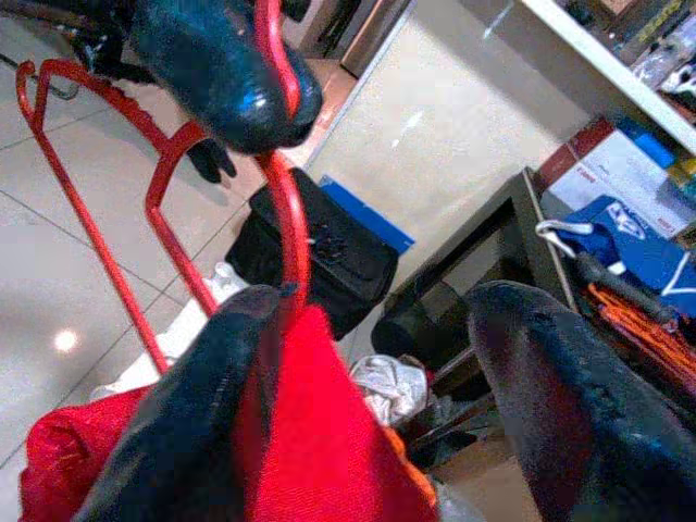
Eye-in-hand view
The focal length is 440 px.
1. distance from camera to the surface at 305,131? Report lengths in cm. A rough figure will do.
roughly 13 cm
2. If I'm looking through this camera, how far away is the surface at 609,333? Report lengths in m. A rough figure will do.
roughly 0.79 m
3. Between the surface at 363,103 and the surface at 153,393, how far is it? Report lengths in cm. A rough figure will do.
roughly 134 cm
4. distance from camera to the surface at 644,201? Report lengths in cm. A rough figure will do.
roughly 114 cm
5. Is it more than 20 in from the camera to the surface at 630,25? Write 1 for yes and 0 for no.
1
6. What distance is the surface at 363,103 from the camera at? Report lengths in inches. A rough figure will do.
roughly 52 in
